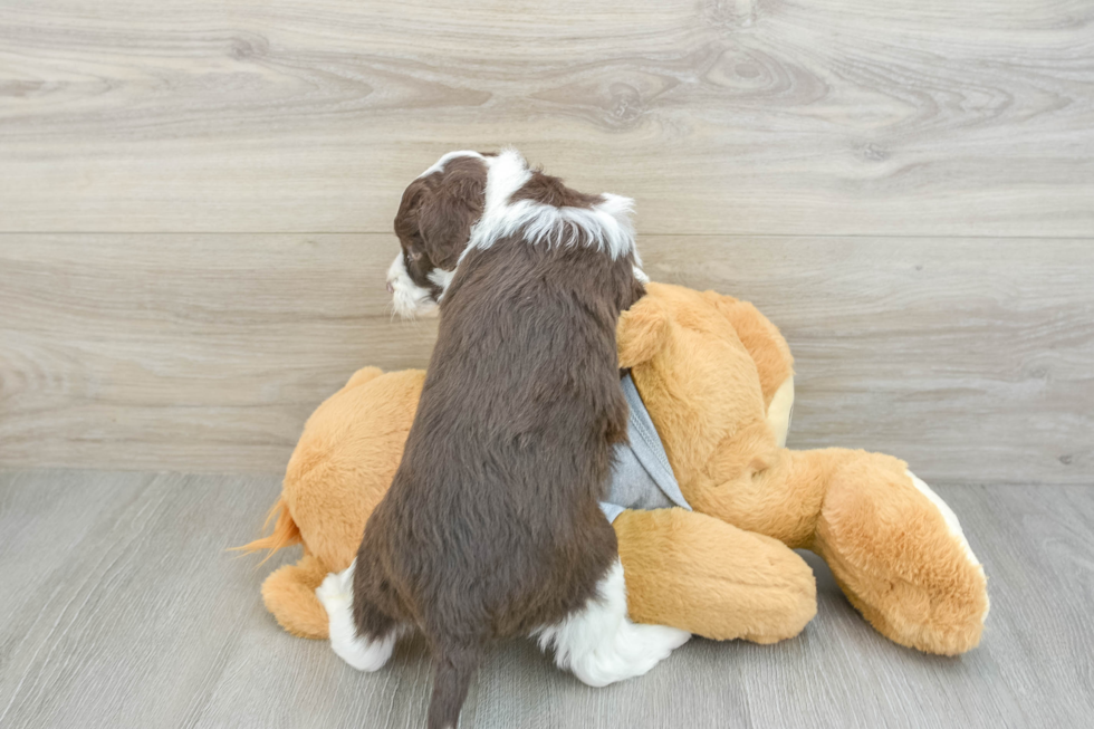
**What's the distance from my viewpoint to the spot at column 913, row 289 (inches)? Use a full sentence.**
The spot at column 913, row 289 has a depth from the camera of 36.9 in.

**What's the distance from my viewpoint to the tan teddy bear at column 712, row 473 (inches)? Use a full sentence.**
The tan teddy bear at column 712, row 473 has a depth from the camera of 31.1 in.

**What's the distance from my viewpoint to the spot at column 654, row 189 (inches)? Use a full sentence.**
The spot at column 654, row 189 has a depth from the camera of 35.9 in.

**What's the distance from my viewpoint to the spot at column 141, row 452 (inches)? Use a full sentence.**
The spot at column 141, row 452 has a depth from the camera of 41.4 in.

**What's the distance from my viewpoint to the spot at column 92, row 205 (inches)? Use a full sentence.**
The spot at column 92, row 205 has a depth from the camera of 37.3 in.

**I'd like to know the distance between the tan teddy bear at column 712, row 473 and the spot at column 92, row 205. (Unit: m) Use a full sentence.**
Measured point to point, the tan teddy bear at column 712, row 473 and the spot at column 92, row 205 are 0.579 m apart.

